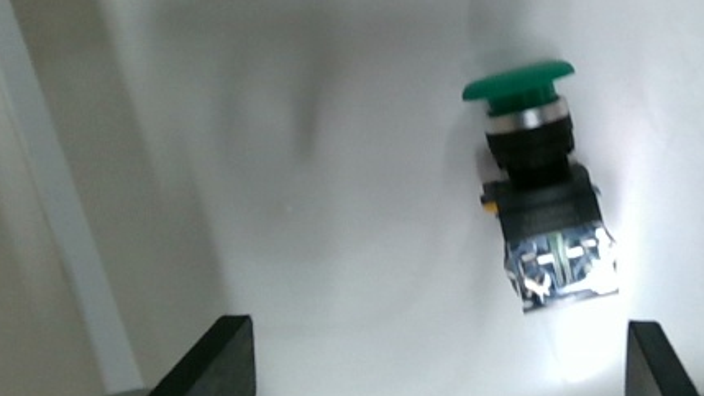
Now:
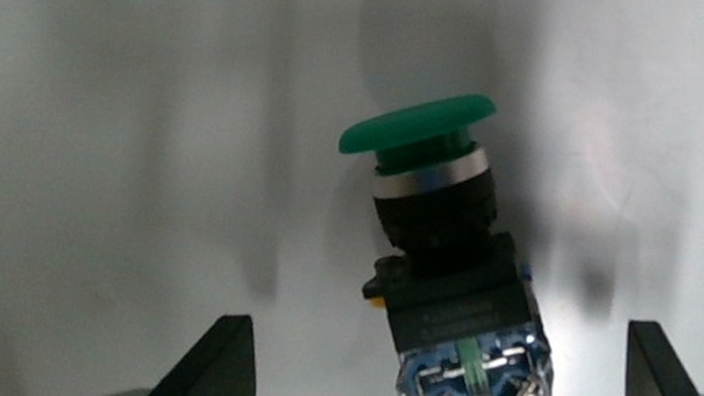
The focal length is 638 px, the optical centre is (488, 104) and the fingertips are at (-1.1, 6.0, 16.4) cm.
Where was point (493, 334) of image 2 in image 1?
[573, 230]
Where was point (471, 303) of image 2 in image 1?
[558, 207]
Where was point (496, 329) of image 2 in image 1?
[576, 226]
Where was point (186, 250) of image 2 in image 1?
[344, 174]
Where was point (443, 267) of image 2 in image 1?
[538, 182]
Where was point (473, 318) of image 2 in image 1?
[560, 218]
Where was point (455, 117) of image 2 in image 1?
[545, 76]
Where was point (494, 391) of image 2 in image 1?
[574, 271]
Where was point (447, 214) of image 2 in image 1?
[539, 145]
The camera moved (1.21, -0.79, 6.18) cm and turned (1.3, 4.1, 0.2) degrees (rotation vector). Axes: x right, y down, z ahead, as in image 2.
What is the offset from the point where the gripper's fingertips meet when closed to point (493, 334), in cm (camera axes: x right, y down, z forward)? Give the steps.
Same point in image 1: (573, 230)
Lens distortion: small
Corrected for the turn = (573, 230) rotated by (-1.3, -4.1, -0.2) degrees = (528, 244)
Disparity in y = 244 − 334 = -90 px
Pixels from centre = 244 − 104 = 140 px
Depth = (focal length × move down − pixels from centre × move ahead) / disparity = (638 × (-0.79) − 140 × 6.18) / (-90) = (-504.02 − 865.2) / (-90) = -1369.22 / (-90) = 15.2 cm
Right of the camera = (x − centre x) × depth / focal length = (493 − 488) × 15.2 / 638 = 0.1 cm
Down from the camera = (y − centre y) × depth / focal length = (334 − 104) × 15.2 / 638 = 5.5 cm
From the fingertips = (right, down, depth) − fingertips = (0.1, 5.5, 15.2) − (-1.1, 6.0, 16.4) = (1.2, -0.5, -1.2) cm
Would closing now pinch that exact spot? yes
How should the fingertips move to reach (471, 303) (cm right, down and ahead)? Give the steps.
Same point in image 1: (558, 207)
Lens distortion: small
Corrected for the turn = (558, 207) rotated by (-1.3, -4.1, -0.2) degrees = (513, 221)
Disparity in y = 221 − 303 = -82 px
Pixels from centre = 221 − 104 = 117 px
Depth = (focal length × move down − pixels from centre × move ahead) / disparity = (638 × (-0.79) − 117 × 6.18) / (-82) = (-504.02 − 723.06) / (-82) = -1227.08 / (-82) = 15.0 cm
Right of the camera = (x − centre x) × depth / focal length = (471 − 488) × 15.0 / 638 = -0.4 cm
Down from the camera = (y − centre y) × depth / focal length = (303 − 104) × 15.0 / 638 = 4.7 cm
From the fingertips = (right, down, depth) − fingertips = (-0.4, 4.7, 15.0) − (-1.1, 6.0, 16.4) = (0.7, -1.3, -1.4) cm
Would closing now pinch that exact spot? maybe
